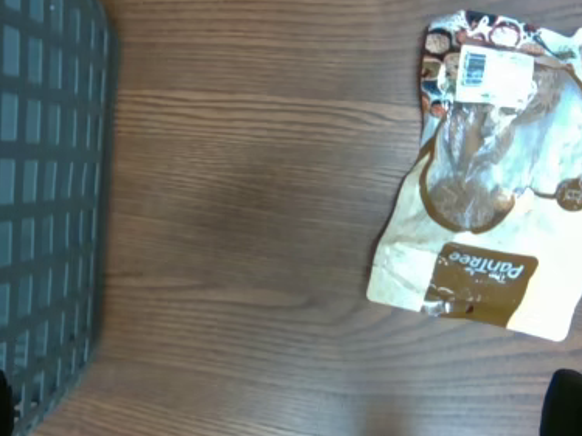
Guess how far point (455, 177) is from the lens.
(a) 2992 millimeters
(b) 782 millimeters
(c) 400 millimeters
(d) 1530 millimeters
c
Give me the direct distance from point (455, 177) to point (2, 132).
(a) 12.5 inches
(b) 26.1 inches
a
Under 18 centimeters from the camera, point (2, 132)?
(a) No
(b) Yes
a
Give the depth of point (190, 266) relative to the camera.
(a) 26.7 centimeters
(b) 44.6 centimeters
b
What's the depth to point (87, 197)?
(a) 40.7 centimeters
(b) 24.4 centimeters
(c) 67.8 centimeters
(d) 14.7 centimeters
a
